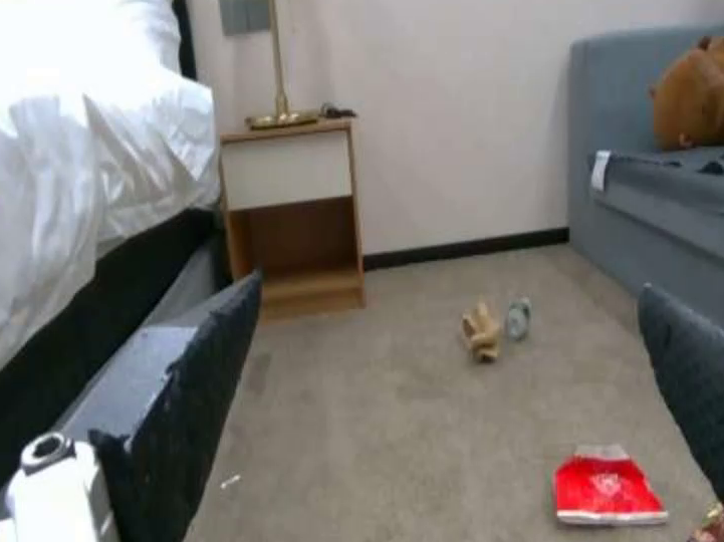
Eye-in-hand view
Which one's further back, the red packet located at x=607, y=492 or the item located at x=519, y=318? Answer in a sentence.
Comparing the item located at x=519, y=318 and the red packet located at x=607, y=492, the more distant object is the item located at x=519, y=318.
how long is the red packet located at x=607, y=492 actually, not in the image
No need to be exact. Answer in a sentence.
At full length, the red packet located at x=607, y=492 measures close to 16 cm.
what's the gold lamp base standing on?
the wooden nightstand
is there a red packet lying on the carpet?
yes, there's a red packet on the carpet.
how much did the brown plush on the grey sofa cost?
i can't tell what it cost from the photo.
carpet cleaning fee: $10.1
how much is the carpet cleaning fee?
$10.1
